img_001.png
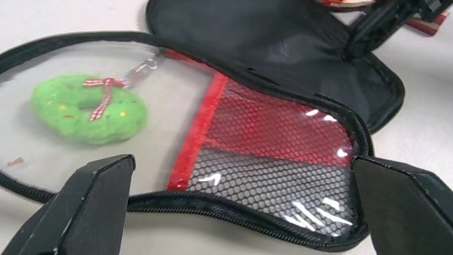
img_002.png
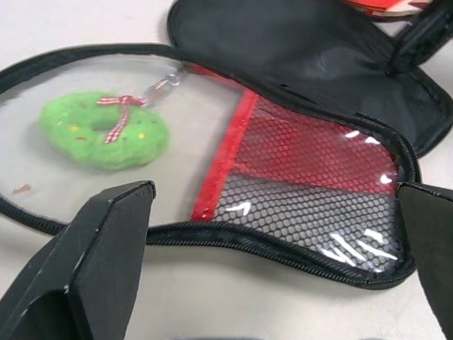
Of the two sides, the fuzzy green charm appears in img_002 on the left.
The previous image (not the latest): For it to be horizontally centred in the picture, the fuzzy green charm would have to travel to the right.
